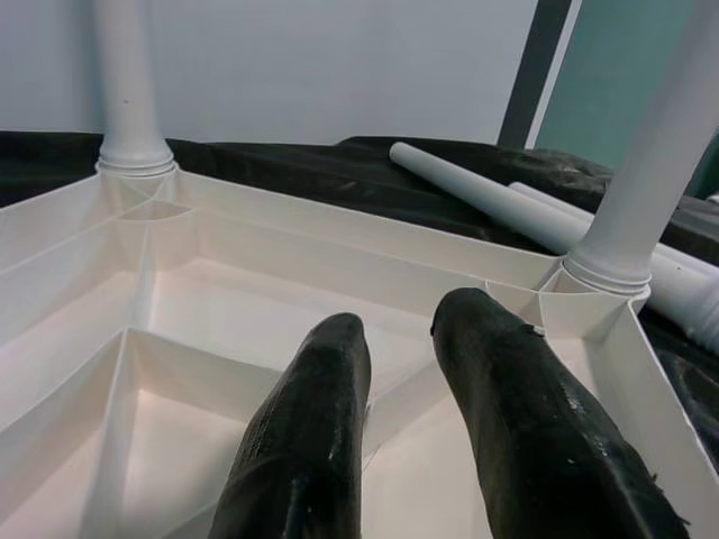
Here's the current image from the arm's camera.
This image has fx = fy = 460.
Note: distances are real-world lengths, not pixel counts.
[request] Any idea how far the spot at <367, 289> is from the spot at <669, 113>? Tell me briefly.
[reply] ~17.7 cm
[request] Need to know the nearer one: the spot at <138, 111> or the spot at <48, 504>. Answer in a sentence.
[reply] The nearer one is the spot at <48, 504>.
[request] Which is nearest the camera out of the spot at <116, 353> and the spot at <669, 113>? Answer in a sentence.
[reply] It looks like the spot at <116, 353> is nearer.
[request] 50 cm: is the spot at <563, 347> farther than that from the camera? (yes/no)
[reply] no
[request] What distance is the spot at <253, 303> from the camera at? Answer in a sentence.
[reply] It's roughly 24.6 cm from the lens.
